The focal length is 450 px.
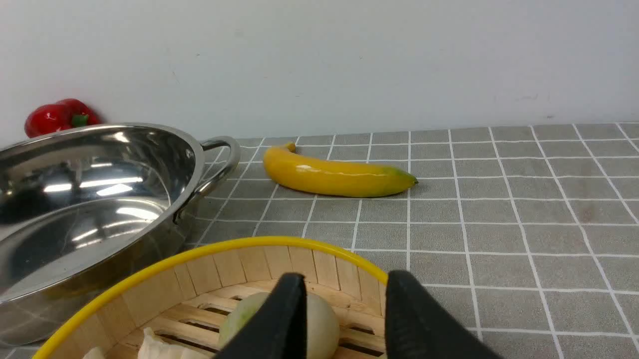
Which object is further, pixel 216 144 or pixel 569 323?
pixel 216 144

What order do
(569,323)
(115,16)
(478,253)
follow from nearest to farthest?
1. (569,323)
2. (478,253)
3. (115,16)

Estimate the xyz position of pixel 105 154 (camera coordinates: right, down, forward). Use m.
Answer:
(-0.238, -0.036, 0.484)

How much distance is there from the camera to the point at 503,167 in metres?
0.468

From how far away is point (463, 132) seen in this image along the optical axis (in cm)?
53.7

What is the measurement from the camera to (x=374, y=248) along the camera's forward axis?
0.397 m

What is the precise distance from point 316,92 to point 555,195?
0.286 metres

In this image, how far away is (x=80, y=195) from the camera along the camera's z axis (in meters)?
0.489

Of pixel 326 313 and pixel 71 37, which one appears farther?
pixel 71 37

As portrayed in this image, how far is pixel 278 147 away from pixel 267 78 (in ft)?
0.303

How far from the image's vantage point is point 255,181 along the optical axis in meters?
0.515

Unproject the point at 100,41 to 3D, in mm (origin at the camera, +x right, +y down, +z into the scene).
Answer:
(-273, -176, 544)

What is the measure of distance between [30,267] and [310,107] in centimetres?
34.0

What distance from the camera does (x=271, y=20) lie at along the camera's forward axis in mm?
501

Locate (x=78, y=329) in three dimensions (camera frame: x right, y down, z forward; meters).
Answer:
(-0.143, 0.081, 0.260)

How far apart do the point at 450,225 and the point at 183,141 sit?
26.6 centimetres

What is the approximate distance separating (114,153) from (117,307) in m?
0.251

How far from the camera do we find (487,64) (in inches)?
19.61

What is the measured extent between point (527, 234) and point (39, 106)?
623 millimetres

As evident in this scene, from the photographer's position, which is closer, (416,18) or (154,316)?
(154,316)

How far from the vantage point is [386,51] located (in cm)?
50.4

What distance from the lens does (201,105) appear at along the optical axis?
58.3 cm

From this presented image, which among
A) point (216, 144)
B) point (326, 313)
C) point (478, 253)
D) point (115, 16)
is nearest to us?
point (326, 313)
